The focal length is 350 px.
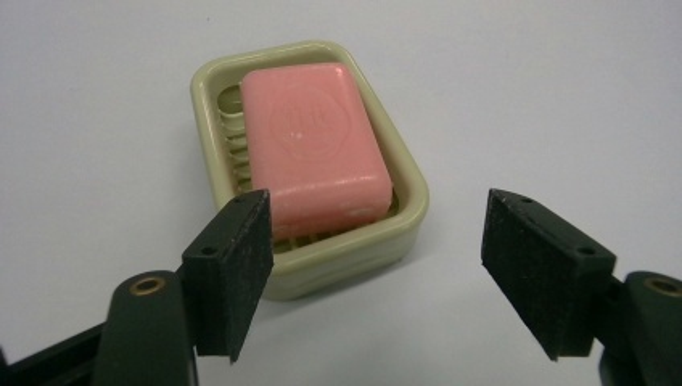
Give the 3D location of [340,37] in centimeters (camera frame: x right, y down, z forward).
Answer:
(0.1, -10.8, 24.2)

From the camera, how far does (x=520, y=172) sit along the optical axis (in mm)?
189

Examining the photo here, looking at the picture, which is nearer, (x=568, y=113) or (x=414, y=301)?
(x=414, y=301)

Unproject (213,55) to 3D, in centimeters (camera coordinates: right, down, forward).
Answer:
(-8.2, -8.9, 22.6)

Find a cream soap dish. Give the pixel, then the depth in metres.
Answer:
(402, 234), 0.137 metres

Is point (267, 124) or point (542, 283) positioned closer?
point (542, 283)

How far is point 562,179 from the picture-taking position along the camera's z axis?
18.8cm

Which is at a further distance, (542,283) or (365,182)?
(365,182)

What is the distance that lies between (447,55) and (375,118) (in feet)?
0.36

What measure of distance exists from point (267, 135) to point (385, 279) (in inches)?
3.15

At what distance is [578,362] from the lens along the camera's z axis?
0.14 m

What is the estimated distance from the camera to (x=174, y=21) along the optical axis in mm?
243

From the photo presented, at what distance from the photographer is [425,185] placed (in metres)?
0.14

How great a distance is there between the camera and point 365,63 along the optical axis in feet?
0.75

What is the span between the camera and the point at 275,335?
0.463ft

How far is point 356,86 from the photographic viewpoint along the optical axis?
0.522ft

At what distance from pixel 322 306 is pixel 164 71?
175mm

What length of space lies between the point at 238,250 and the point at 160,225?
11.0 cm
